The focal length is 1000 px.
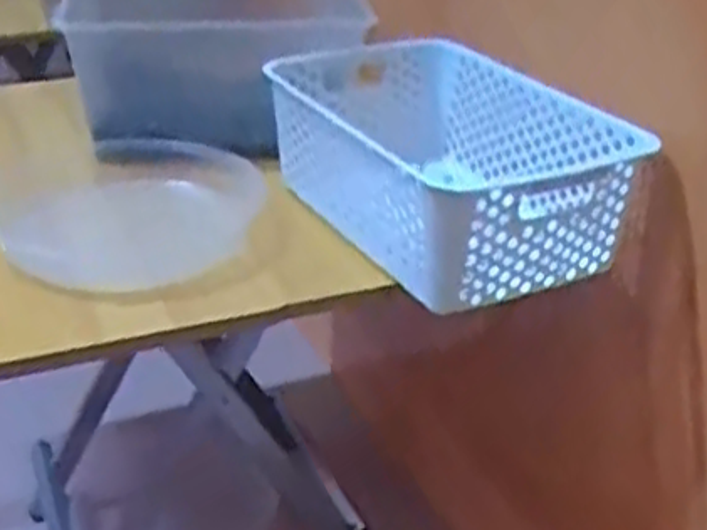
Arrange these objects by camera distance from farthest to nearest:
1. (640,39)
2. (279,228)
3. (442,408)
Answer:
1. (442,408)
2. (279,228)
3. (640,39)

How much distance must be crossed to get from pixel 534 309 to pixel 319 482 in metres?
0.306

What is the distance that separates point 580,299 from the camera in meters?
1.083

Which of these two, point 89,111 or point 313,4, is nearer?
point 89,111

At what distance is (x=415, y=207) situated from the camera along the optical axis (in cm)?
69.6

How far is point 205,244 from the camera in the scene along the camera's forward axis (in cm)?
102.4

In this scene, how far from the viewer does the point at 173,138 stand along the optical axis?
95.9 cm

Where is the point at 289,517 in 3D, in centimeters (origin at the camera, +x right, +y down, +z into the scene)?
(-7.1, 28.3, 111.2)

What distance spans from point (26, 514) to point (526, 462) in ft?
2.012

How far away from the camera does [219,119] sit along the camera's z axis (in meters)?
0.974

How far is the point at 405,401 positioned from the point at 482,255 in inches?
19.45

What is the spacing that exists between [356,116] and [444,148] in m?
0.089

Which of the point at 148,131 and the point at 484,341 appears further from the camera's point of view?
the point at 484,341

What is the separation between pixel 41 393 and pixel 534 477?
0.561 m

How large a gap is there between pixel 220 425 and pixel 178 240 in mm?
204

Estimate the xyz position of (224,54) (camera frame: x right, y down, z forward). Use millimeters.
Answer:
(-123, -200, 941)

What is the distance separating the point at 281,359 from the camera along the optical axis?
1.349m

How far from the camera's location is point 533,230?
0.710m

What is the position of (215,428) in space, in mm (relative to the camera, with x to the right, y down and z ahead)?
(-146, 174, 1051)

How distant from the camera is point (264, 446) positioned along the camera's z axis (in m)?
1.083

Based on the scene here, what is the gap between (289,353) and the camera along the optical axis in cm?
134.1

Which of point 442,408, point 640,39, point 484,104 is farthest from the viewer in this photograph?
point 442,408

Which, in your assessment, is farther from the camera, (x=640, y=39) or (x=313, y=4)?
(x=313, y=4)
